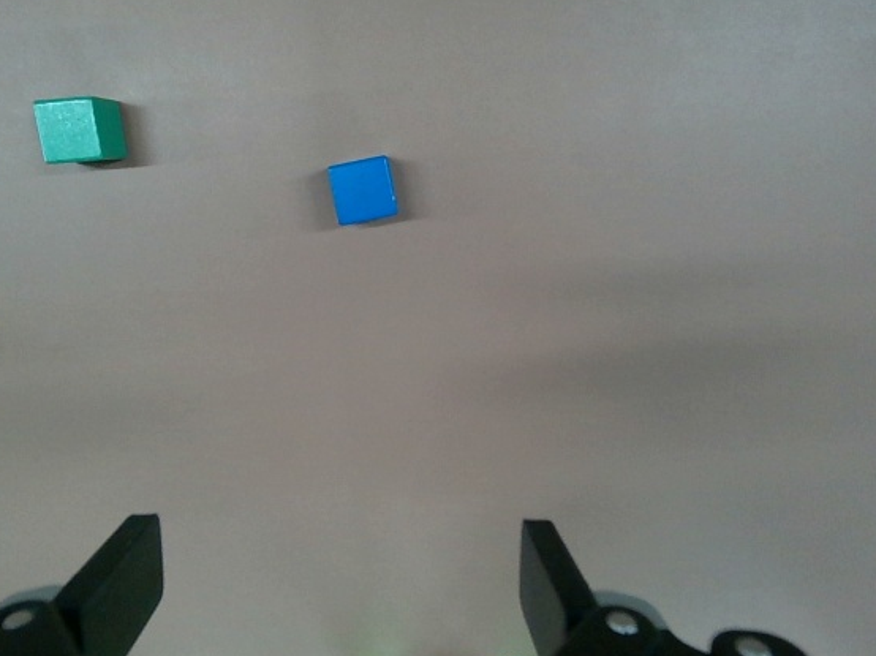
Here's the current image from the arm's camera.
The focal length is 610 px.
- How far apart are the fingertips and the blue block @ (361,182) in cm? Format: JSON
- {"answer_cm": 36.3}
